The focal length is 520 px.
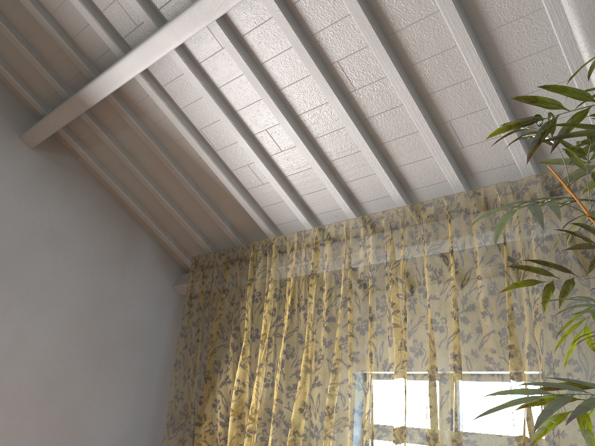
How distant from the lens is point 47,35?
12.6ft

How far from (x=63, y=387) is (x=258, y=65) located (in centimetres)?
315

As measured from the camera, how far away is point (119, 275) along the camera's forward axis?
16.2ft

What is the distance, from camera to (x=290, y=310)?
13.8m

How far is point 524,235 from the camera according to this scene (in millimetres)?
9639

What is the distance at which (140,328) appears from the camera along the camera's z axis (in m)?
4.99

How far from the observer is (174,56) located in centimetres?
343

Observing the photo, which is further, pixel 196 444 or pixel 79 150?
pixel 196 444

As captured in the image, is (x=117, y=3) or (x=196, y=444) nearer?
(x=117, y=3)

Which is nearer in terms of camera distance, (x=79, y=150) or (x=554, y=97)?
(x=554, y=97)

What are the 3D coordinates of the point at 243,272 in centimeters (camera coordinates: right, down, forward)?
(-151, 140, 1447)

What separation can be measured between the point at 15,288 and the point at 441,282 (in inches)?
352

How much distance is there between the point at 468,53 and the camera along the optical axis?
2655 mm

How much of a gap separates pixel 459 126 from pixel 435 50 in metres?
0.49

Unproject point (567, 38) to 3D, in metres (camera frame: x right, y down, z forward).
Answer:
(1.27, -0.87, 2.42)

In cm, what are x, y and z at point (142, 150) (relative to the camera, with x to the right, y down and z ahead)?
(-131, -62, 436)

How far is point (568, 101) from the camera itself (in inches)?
106

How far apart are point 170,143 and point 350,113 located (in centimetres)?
165

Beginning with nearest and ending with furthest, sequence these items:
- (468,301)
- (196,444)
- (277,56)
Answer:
1. (277,56)
2. (468,301)
3. (196,444)

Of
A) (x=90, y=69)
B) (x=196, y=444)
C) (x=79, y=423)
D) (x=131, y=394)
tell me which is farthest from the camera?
(x=196, y=444)

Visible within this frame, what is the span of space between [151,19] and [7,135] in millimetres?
1997

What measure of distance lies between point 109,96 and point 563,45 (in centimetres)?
310

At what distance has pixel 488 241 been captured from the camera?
10188 millimetres
